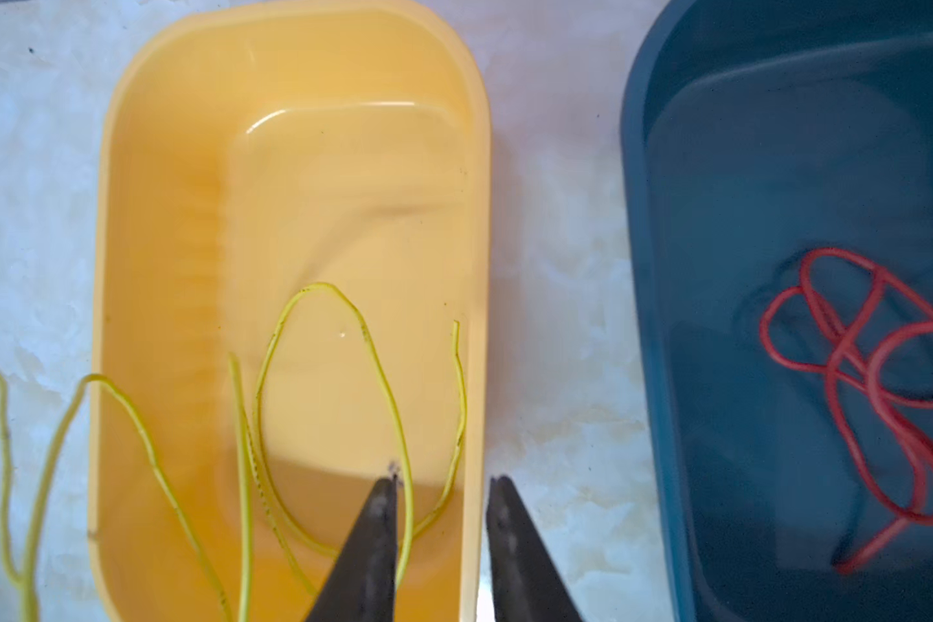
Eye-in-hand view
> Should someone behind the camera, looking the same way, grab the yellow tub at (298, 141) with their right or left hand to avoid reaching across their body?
Left
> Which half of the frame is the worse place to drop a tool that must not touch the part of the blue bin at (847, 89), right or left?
Right
